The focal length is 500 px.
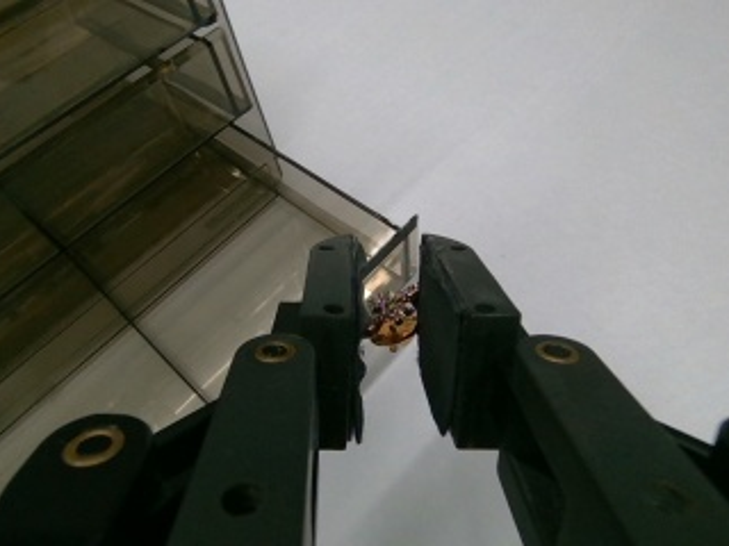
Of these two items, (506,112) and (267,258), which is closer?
(267,258)

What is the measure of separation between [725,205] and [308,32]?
209 mm

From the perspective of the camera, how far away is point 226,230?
0.192 metres

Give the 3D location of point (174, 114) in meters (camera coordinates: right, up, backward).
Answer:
(-0.060, 0.050, -0.154)

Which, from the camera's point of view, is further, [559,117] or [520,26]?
[520,26]

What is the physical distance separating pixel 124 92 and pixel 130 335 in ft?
0.268

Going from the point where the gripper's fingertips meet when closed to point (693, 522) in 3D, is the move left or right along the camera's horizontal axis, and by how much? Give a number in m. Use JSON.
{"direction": "right", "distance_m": 0.024}

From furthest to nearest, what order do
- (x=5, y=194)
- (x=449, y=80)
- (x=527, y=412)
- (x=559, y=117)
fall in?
(x=449, y=80) > (x=559, y=117) > (x=5, y=194) > (x=527, y=412)

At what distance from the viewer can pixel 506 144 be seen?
20.2 cm

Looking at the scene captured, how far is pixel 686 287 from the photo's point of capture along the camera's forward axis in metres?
0.159

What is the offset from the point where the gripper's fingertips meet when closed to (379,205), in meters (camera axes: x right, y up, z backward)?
(-0.002, 0.028, -0.080)

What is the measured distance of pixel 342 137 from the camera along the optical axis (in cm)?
21.5

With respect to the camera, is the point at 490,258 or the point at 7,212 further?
the point at 490,258

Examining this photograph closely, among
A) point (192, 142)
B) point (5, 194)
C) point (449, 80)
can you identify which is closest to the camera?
point (5, 194)

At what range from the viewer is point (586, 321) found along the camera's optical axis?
0.156 meters

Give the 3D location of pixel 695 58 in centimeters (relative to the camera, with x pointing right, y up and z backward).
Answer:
(14.5, 9.5, -21.9)

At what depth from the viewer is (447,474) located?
136 millimetres

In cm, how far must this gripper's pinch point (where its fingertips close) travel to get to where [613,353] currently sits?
8.1

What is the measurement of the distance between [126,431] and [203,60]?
12.7 cm

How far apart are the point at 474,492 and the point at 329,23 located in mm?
240

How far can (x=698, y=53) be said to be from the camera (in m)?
0.221

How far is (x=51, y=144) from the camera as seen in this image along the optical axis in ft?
0.427

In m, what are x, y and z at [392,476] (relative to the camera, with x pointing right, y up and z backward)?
(0.008, -0.057, -0.137)

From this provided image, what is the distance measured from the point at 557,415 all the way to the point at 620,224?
13.6cm

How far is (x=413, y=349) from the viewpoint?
157 millimetres

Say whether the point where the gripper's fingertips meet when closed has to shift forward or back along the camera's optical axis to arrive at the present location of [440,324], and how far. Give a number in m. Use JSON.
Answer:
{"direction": "back", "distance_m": 0.025}

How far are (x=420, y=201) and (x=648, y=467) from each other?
0.146 meters
